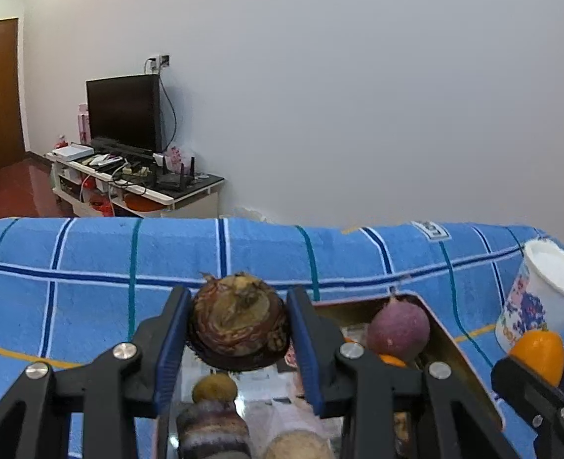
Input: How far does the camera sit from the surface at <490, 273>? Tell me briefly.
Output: The camera is 0.29 m from the surface at <490, 273>.
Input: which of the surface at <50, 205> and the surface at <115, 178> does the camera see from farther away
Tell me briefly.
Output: The surface at <50, 205>, by depth.
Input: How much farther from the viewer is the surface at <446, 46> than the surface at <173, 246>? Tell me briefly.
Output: 0.60 m more distance.
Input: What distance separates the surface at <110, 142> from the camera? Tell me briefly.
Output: Around 1.68 m.
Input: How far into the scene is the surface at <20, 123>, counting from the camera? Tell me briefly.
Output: 2.71 m from the camera.
